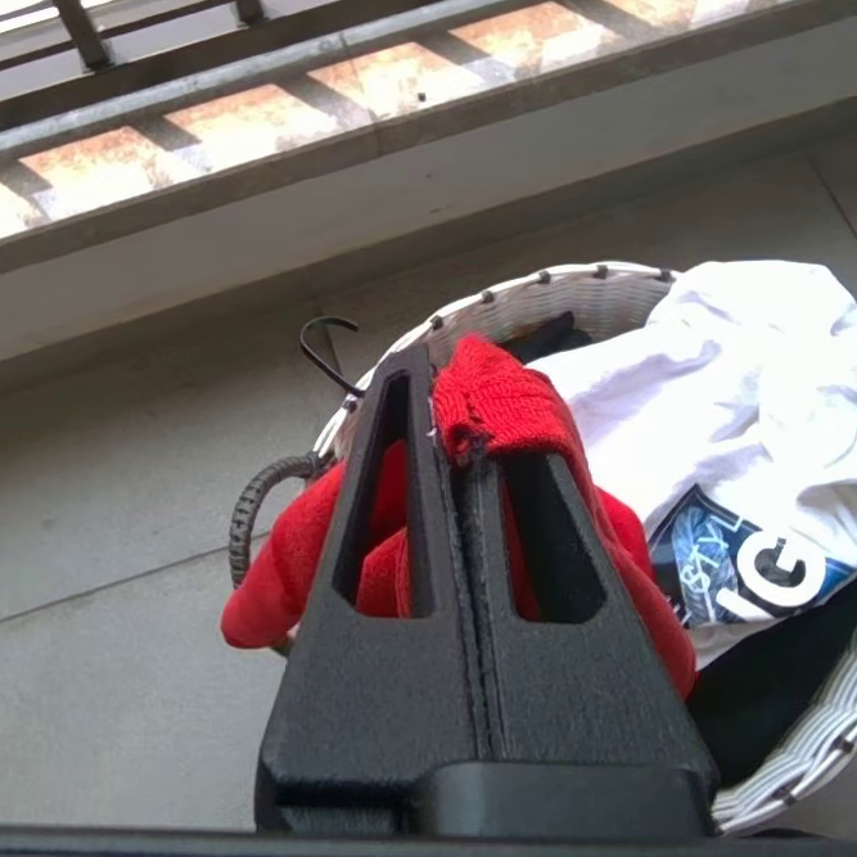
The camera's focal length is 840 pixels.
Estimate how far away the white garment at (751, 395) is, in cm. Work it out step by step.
True span ~ 21.4 cm
Endpoints: (682, 273), (853, 576)
Span in pixels = sqrt((853 - 682)**2 + (576 - 273)**2) = 348 px
Distance from the camera = focal length * true span / span in pixels = 840 * 21.4 / 348 = 51.7 cm
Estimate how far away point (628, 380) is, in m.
0.542
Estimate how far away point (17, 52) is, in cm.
68.6
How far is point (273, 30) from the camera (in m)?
0.683
